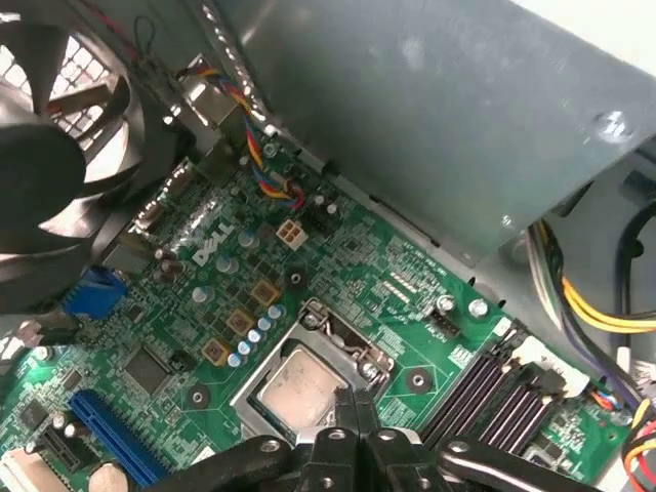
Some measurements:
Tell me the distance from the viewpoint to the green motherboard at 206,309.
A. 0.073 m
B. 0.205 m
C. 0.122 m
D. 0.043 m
B. 0.205 m
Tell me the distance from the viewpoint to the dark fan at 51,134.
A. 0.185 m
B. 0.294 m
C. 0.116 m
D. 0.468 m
C. 0.116 m
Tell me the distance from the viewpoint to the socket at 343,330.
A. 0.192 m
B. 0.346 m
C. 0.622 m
A. 0.192 m
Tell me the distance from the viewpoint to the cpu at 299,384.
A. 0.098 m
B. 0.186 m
B. 0.186 m
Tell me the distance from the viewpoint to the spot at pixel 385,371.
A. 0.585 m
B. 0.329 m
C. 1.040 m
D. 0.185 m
D. 0.185 m
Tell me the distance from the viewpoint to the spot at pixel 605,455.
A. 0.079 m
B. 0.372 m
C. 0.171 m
C. 0.171 m
